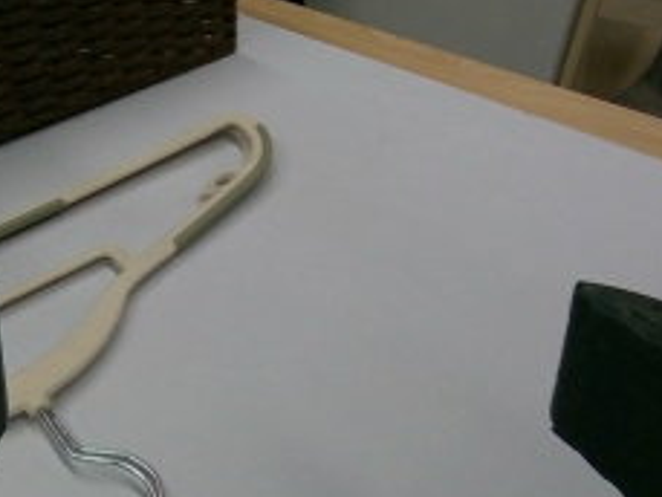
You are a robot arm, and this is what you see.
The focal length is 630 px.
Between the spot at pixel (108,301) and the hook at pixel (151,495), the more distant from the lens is the spot at pixel (108,301).
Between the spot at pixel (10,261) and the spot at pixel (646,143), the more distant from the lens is the spot at pixel (646,143).
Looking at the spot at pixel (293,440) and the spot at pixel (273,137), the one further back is the spot at pixel (273,137).
